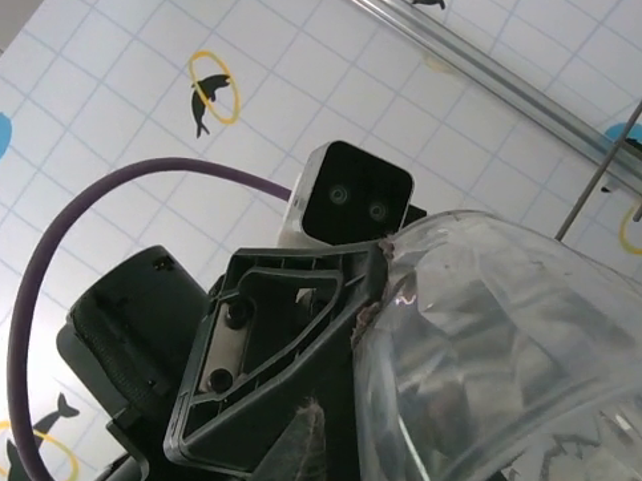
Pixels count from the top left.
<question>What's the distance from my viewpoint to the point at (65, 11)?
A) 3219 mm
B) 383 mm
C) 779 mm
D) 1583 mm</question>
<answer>C) 779 mm</answer>
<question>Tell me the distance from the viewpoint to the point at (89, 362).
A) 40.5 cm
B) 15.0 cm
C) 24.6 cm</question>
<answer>C) 24.6 cm</answer>
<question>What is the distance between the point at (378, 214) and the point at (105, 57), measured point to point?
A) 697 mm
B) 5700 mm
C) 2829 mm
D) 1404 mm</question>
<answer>A) 697 mm</answer>
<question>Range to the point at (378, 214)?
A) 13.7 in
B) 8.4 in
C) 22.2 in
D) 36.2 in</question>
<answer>B) 8.4 in</answer>
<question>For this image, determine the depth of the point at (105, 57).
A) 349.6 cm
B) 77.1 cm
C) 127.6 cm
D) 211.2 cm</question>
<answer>B) 77.1 cm</answer>
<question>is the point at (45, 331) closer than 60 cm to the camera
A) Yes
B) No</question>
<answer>B) No</answer>
